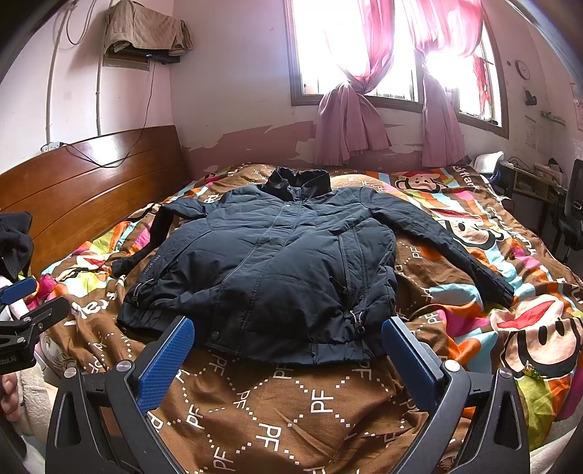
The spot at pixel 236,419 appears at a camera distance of 20 centimeters.
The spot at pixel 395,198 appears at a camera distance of 61 centimeters.
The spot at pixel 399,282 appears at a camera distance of 36 centimeters.
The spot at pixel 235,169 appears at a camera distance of 118 centimeters.
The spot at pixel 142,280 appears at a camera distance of 35 centimeters.
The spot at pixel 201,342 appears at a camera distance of 30 centimeters.
